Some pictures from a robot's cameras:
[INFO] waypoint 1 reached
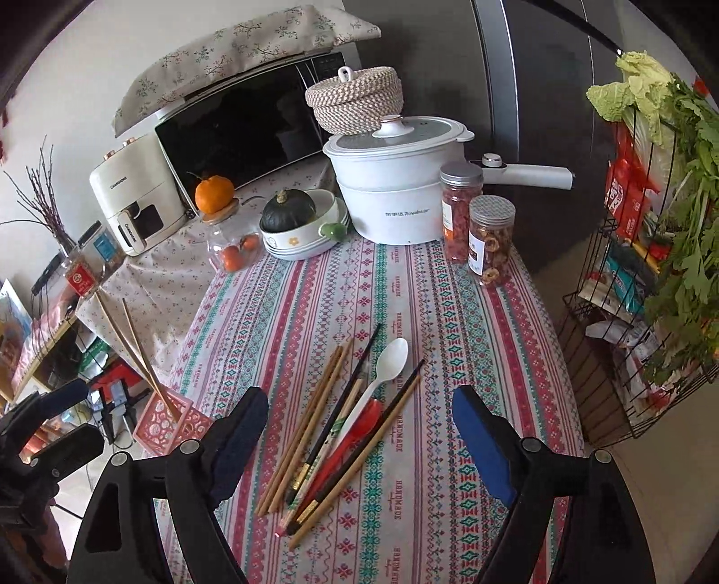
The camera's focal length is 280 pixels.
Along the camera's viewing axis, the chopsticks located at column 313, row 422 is 0.29 metres out.
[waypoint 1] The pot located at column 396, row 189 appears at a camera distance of 0.36 metres.
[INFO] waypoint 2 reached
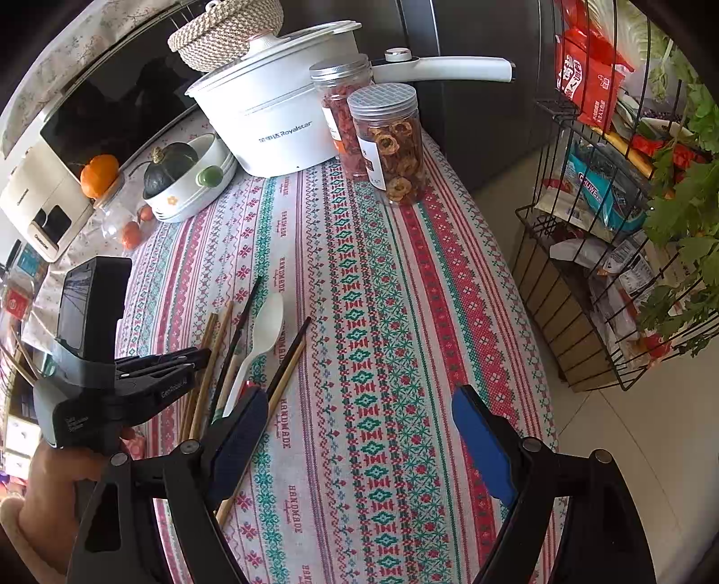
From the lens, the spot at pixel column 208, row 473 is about 0.06 metres away.
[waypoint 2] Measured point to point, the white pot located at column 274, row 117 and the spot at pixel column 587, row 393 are 0.68 metres apart.
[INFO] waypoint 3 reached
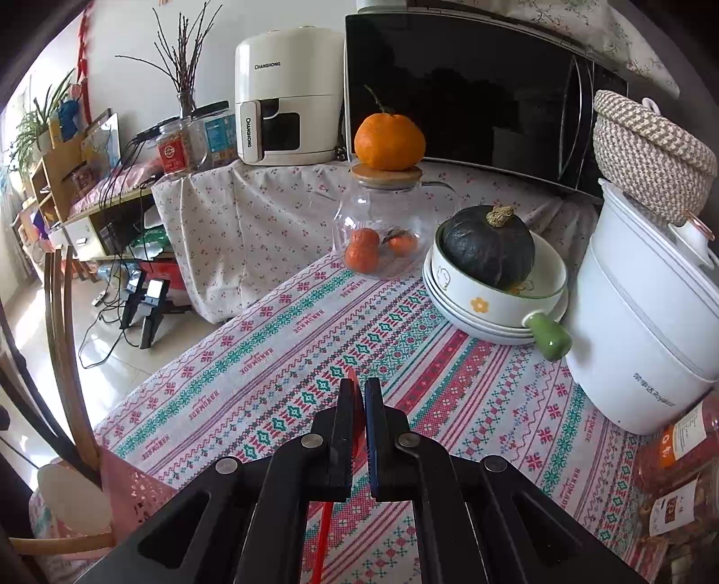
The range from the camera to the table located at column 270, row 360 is 0.26 metres.
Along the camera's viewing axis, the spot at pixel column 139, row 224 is 0.69 metres out.
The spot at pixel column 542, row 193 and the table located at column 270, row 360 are 0.49 metres apart.
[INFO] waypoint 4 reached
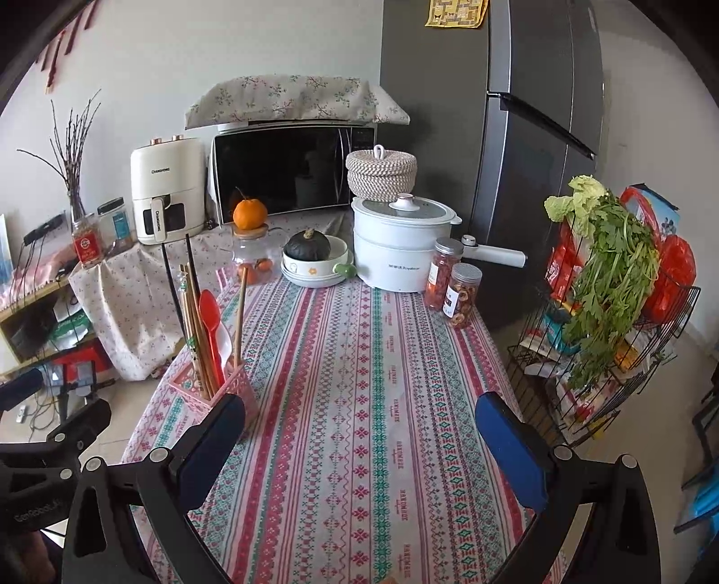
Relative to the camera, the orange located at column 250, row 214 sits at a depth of 0.55 metres.
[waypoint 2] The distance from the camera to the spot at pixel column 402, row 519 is 0.15 metres.
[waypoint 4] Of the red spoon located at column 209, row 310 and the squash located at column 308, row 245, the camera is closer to the red spoon.
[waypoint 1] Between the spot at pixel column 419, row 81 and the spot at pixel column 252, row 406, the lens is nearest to the spot at pixel column 252, row 406.
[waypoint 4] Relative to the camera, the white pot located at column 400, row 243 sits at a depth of 0.53 metres.
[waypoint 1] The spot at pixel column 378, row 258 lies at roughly 0.45 metres from the camera.
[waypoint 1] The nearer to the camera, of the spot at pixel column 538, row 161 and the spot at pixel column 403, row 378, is the spot at pixel column 403, row 378.
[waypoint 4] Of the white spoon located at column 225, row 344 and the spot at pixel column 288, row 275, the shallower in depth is the white spoon located at column 225, row 344.
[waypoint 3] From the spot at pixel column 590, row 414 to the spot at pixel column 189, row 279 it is 0.87 metres.
